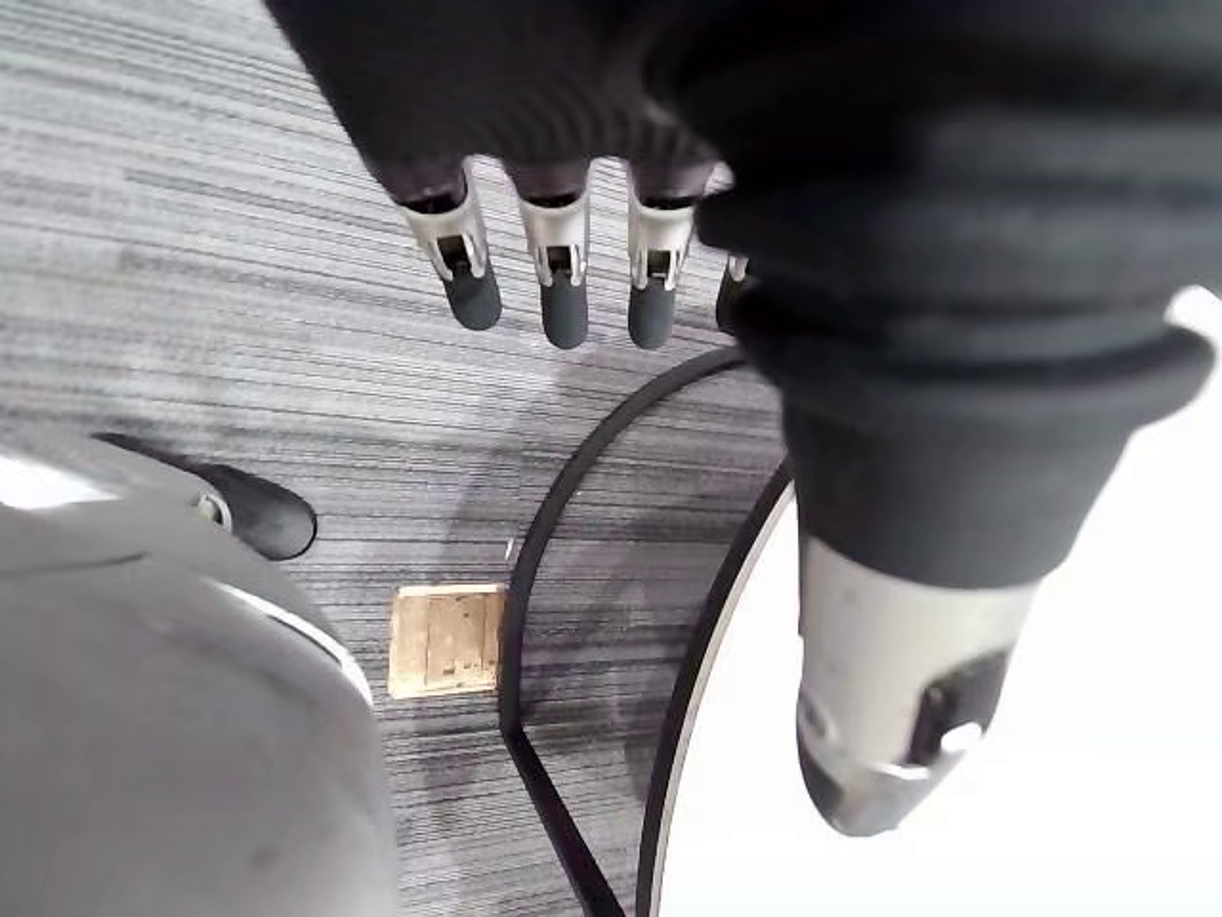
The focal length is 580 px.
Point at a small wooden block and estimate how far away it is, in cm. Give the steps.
Location: (443, 625)
Edges: (392, 641), (499, 641)
Size in the image = 499 − 392 = 107 px
Real size ≈ 10.0 cm
Depth = focal length × real size ÷ size in the image = 580 × 10.0 ÷ 107 = 54.2 cm
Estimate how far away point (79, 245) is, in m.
0.458
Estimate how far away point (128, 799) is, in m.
0.103
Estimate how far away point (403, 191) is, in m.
0.115
